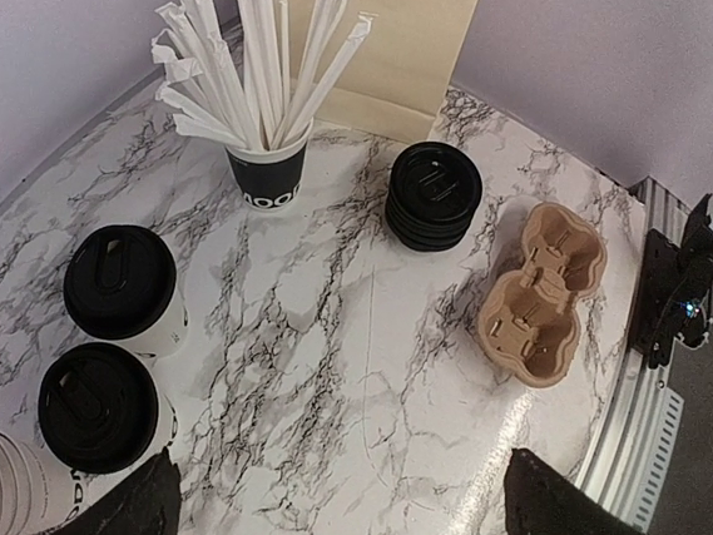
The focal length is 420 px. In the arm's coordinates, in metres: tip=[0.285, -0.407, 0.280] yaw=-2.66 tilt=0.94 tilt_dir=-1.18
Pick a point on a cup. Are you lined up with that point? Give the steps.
Cup: at (267, 176)
Where the gripper would land, going straight down: (307, 476)
Gap right in the image ≈ -0.042 m
Gap up in the image ≈ 0.251 m
Image right, in the arm's axes = (cos(yaw), sin(yaw)) = (cos(-2.66), sin(-2.66)) = (-0.886, -0.463)
Image up, in the arm's axes = (-sin(yaw), cos(yaw)) = (0.463, -0.886)
Move = gap right * image right + gap up * image up = -0.042 * (-0.886, -0.463) + 0.251 * (0.463, -0.886) = (0.153, -0.203) m
Target = tip + move = (0.285, -0.407) + (0.153, -0.203) = (0.438, -0.610) m
Length of the move = sqrt(0.153^2 + (-0.203)^2) = 0.254 m
Lined up (within 0.02 m)? 0.254 >= 0.02, so no
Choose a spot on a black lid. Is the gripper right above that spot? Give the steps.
Black lid: at (122, 271)
Where the gripper would land, going straight down: (307, 476)
Gap right in the image ≈ -0.135 m
Gap up in the image ≈ 0.127 m
Image right, in the arm's axes = (cos(yaw), sin(yaw)) = (cos(-2.66), sin(-2.66)) = (-0.886, -0.463)
Image up, in the arm's axes = (-sin(yaw), cos(yaw)) = (0.463, -0.886)
Move = gap right * image right + gap up * image up = -0.135 * (-0.886, -0.463) + 0.127 * (0.463, -0.886) = (0.178, -0.050) m
Target = tip + move = (0.285, -0.407) + (0.178, -0.050) = (0.463, -0.457) m
Length of the move = sqrt(0.178^2 + (-0.050)^2) = 0.185 m
Lined up (within 0.02 m)? 0.185 >= 0.02, so no
